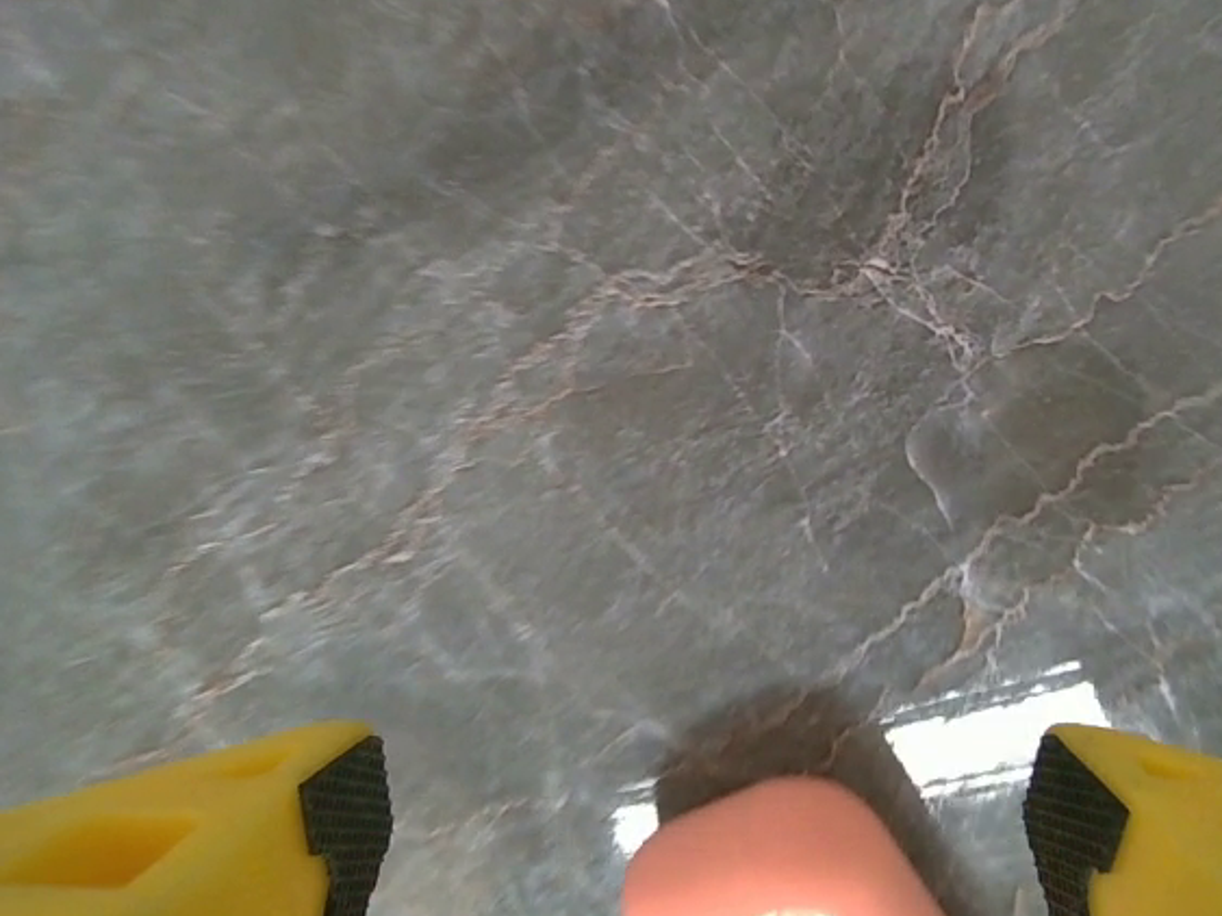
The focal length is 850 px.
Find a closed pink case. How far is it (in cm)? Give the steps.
Position in the image: (793, 878)
Opposite edges: (626, 873), (917, 873)
Apparent span = 917 - 626 = 291 px
Actual span ~ 4.3 cm
Distance from the camera = focal length * actual span / apparent span = 850 * 4.3 / 291 = 12.6 cm
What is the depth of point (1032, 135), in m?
0.100
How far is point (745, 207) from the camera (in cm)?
10.9
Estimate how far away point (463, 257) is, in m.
0.118
